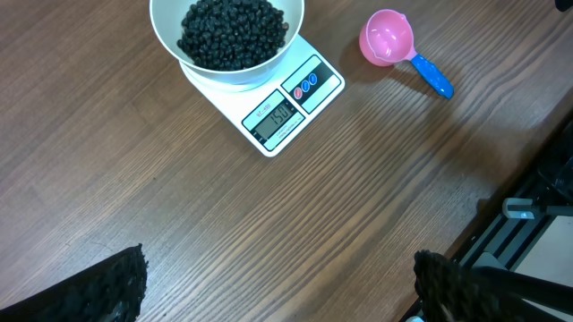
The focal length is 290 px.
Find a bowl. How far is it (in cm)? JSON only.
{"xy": [167, 28], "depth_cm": 33.2}
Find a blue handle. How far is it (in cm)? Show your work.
Position in the image: (428, 71)
Opposite edges: (414, 56), (452, 96)
Size in the image = sqrt((452 - 414)**2 + (96 - 56)**2) = 55 px
True size ~ 7.8 cm
Depth = focal length * true size / size in the image = 290 * 7.8 / 55 = 41.1 cm
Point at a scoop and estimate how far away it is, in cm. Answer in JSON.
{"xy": [387, 35], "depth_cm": 41.5}
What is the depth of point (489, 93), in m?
0.427
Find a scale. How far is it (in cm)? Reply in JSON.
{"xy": [271, 106], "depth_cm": 38.0}
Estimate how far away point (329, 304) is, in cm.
36.5
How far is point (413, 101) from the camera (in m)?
0.417
